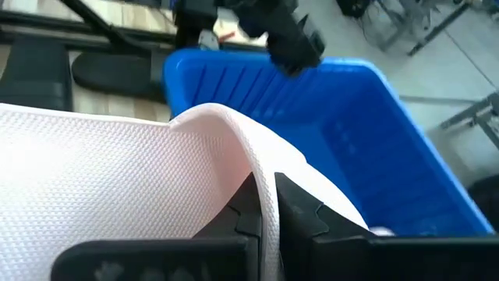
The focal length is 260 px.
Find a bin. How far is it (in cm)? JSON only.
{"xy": [331, 108], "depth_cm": 61.4}
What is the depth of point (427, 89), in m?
2.979
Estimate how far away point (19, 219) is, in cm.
12.3
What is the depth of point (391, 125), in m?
0.518
